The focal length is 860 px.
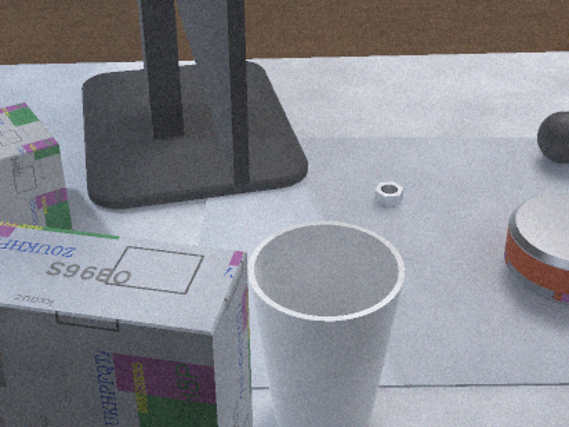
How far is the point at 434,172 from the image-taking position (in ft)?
2.238

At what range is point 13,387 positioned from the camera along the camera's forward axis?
319mm

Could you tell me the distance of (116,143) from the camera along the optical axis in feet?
2.307

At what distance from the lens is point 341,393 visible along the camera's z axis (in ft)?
1.424

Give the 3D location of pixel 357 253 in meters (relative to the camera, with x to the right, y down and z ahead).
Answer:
(0.039, 0.021, 0.461)

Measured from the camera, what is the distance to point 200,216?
0.639 meters

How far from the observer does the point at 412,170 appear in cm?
68.4

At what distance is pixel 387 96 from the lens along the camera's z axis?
0.795 metres

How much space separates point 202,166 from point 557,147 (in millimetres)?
281

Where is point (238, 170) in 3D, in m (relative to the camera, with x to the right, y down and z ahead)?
(-0.023, -0.022, 0.437)

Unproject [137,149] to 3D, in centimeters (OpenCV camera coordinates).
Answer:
(-11.8, -5.1, 69.4)

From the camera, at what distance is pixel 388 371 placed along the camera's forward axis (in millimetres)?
507

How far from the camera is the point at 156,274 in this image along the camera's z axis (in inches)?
12.13
